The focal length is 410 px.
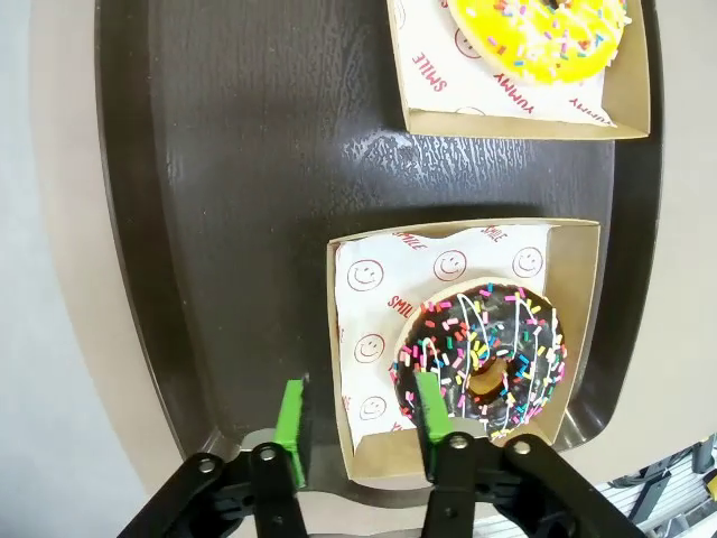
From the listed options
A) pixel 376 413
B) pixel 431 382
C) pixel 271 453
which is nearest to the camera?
pixel 271 453

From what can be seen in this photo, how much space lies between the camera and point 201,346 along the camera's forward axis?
220 mm

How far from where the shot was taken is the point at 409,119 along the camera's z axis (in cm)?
16.1

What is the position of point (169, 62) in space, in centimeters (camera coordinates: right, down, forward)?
(-9.3, -10.5, 16.6)

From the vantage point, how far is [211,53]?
16.7cm

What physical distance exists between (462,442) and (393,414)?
0.450 ft

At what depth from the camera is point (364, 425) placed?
22.9cm

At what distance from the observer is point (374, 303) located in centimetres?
20.0

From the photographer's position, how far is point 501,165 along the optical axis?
0.194 metres

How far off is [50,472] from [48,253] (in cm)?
22.2

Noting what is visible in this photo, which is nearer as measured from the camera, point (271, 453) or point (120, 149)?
point (271, 453)

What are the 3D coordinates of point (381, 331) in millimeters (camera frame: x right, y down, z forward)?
(12, 29, 207)

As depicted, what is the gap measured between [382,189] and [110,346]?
0.191 metres

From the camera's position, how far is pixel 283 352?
0.735ft

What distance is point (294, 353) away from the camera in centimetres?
22.4

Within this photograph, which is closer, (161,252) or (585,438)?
(161,252)

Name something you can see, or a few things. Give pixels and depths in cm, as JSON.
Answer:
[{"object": "boxed sprinkle donut", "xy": [484, 359], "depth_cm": 18.8}]

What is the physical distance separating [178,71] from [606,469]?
0.440m
